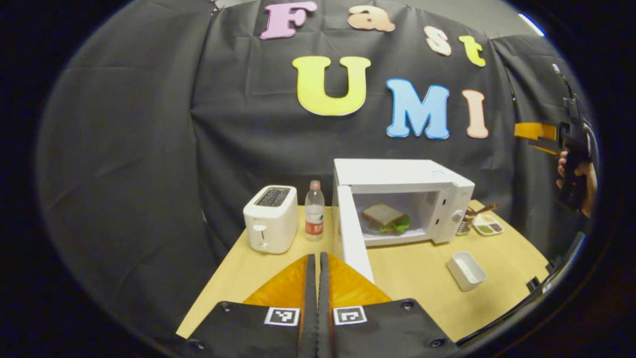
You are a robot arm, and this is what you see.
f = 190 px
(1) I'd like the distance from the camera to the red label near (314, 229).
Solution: approximately 62.9 centimetres
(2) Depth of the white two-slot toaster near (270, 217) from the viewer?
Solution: approximately 50.9 centimetres
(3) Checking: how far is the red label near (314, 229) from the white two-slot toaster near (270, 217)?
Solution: approximately 18.6 centimetres
